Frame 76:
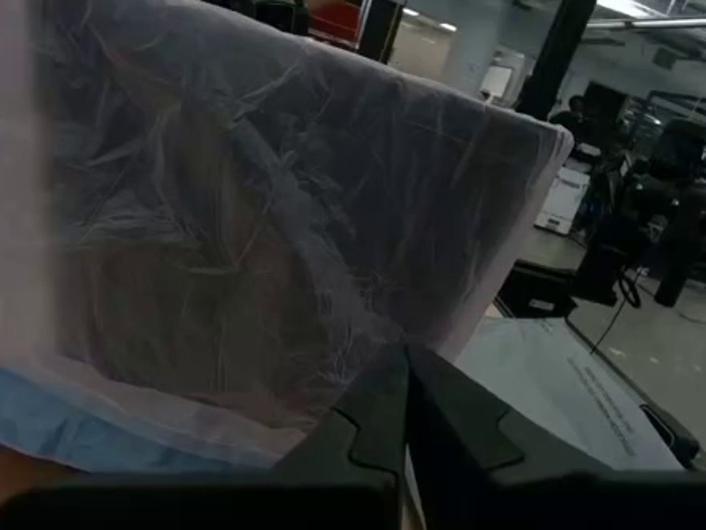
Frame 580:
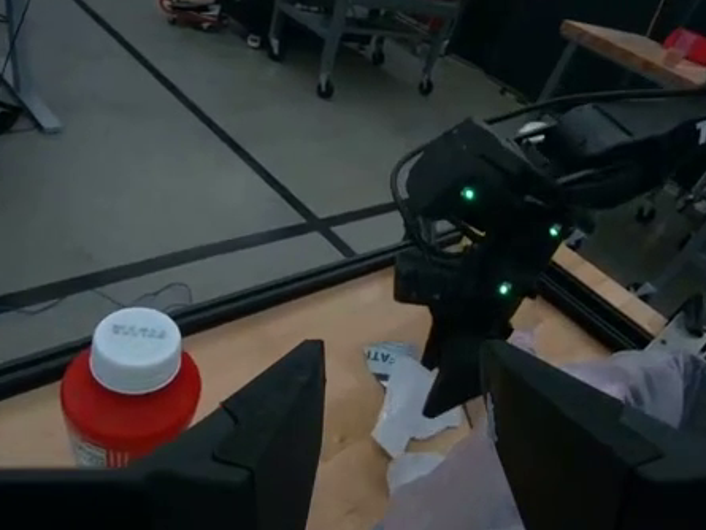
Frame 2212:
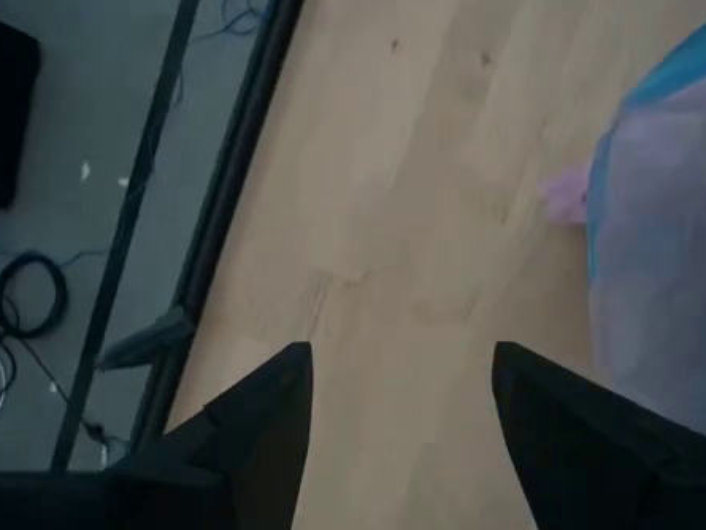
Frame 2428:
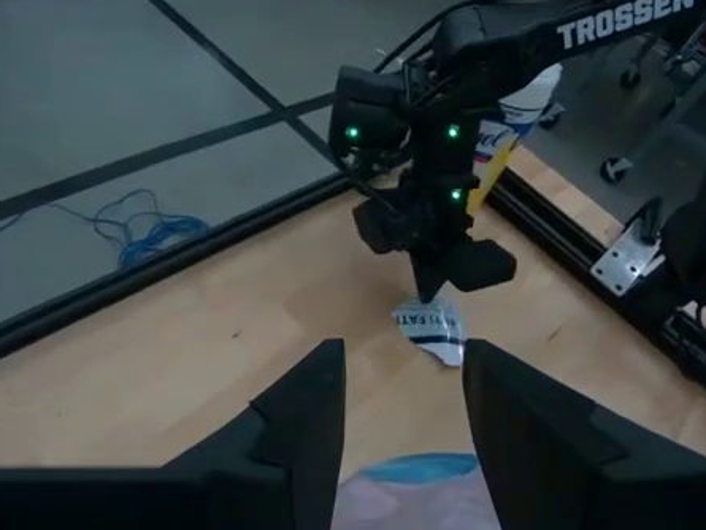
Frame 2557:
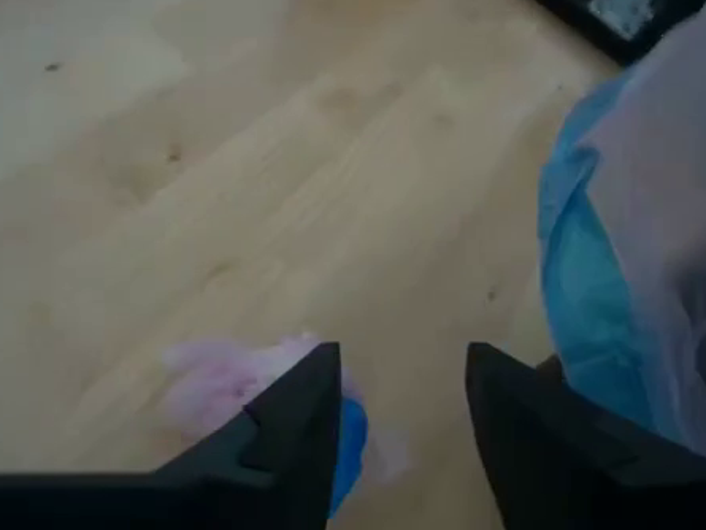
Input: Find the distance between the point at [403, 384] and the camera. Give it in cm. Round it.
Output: around 23 cm
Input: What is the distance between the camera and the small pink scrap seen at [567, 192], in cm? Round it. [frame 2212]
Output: around 32 cm
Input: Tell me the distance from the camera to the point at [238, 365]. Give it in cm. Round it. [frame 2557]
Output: around 20 cm
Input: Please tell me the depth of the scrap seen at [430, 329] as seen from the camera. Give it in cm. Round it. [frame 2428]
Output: around 54 cm
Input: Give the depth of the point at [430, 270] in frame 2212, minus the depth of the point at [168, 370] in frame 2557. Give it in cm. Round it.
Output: 18 cm
